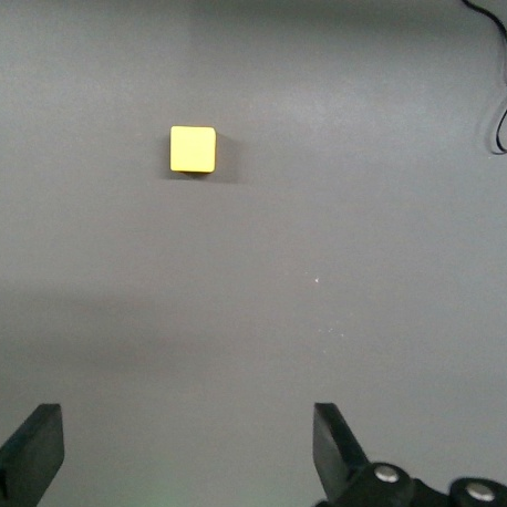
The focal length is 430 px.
Question: I need the width of the block. Give it in millimetres. Roughly is fine.
Answer: 51 mm

Question: How far into the scene is the block, counting from the camera? Give it in millimetres. Roughly is fine.
Answer: 495 mm

